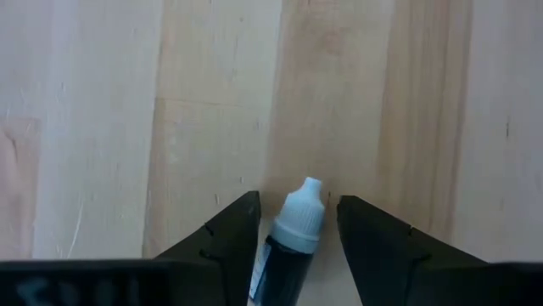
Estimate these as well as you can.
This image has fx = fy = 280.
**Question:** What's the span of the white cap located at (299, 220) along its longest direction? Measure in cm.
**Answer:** around 2.7 centimetres

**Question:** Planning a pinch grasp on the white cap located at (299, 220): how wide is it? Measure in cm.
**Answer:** around 1.6 centimetres

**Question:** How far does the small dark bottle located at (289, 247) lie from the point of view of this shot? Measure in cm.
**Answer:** around 9.8 centimetres

